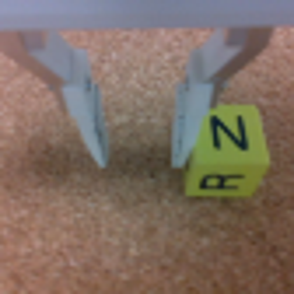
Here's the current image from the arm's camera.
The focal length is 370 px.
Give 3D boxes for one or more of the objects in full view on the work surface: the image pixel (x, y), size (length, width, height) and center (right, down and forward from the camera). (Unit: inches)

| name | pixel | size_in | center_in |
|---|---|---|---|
| yellow letter cube | [229, 155] | [1.4, 1.2, 1.5] | [1.4, 0.1, 7.2] |

